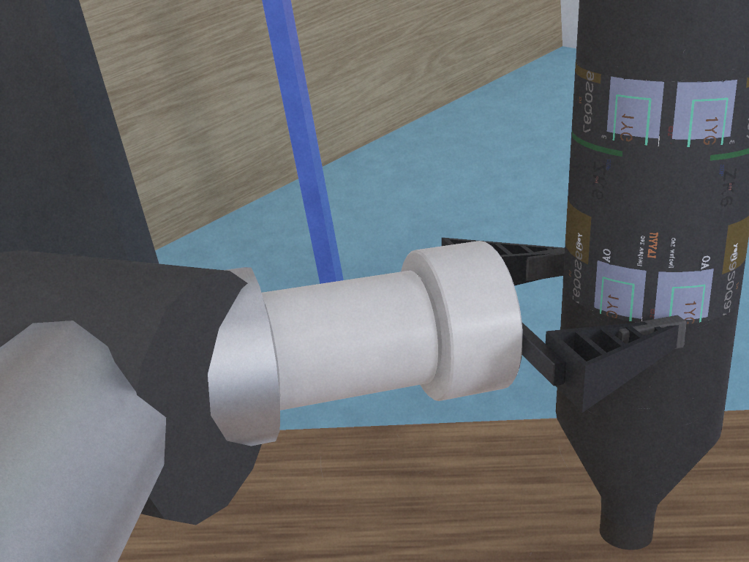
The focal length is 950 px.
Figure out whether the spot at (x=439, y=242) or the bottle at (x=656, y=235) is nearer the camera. the bottle at (x=656, y=235)
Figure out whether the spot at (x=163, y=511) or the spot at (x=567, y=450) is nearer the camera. the spot at (x=163, y=511)
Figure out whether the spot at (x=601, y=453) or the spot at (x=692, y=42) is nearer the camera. the spot at (x=692, y=42)
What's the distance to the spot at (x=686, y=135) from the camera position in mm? roughly 416 millimetres
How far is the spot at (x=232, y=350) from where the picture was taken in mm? roughly 395 millimetres
